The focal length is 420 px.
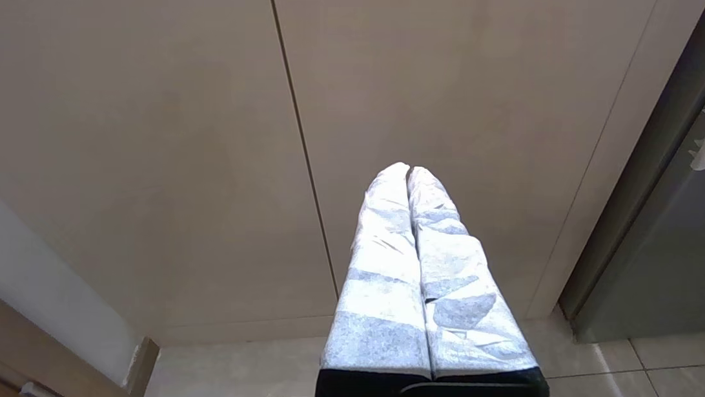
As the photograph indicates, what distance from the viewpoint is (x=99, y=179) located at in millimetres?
692

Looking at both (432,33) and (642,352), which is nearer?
(432,33)

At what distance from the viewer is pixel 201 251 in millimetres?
847

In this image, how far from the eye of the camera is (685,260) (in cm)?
78.4

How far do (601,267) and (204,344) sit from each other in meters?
0.994

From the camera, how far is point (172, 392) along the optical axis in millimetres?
1079

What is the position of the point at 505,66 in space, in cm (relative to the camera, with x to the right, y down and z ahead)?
(20.6, -17.7, 56.3)

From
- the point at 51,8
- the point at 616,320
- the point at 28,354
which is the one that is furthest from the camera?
the point at 616,320

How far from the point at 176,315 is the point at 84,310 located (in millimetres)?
193

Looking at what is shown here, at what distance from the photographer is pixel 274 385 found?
41.52 inches

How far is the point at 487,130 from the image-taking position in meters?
0.642

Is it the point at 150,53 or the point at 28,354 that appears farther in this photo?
the point at 28,354

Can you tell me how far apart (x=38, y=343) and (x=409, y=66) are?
2.660ft

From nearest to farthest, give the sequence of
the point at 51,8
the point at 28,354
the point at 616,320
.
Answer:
the point at 51,8 → the point at 28,354 → the point at 616,320

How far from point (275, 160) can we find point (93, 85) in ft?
0.844

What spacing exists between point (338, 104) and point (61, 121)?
0.386 m

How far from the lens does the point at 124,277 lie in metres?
0.893

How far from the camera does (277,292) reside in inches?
38.22

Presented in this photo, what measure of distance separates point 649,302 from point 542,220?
354mm

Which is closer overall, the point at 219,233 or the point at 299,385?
the point at 219,233

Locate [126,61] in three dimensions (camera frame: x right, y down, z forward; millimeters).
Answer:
(-283, -173, 546)

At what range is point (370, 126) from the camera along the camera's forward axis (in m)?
0.633

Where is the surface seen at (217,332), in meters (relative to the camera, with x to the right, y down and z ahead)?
(-0.345, 0.343, 1.104)
